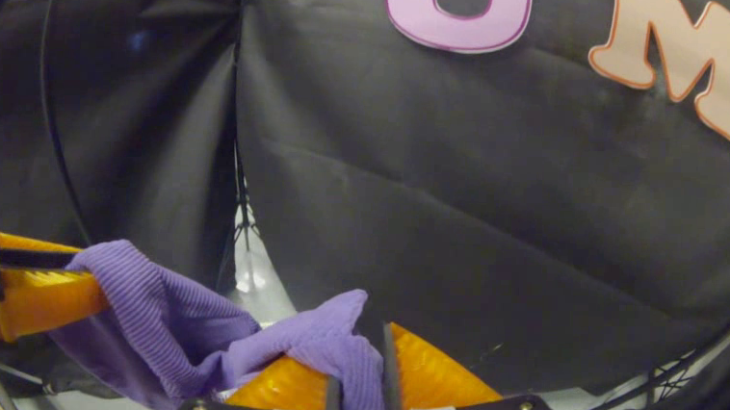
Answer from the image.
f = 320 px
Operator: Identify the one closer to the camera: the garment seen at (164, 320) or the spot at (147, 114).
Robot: The garment seen at (164, 320) is nearer.
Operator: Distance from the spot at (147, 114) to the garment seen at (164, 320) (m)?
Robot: My estimate is 0.626 m.
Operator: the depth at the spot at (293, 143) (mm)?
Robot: It's 666 mm away.
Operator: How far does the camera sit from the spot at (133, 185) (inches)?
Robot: Somewhere near 22.3 in.
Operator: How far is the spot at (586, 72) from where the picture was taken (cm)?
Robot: Maybe 33.7 cm.
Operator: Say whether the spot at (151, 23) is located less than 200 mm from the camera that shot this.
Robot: No
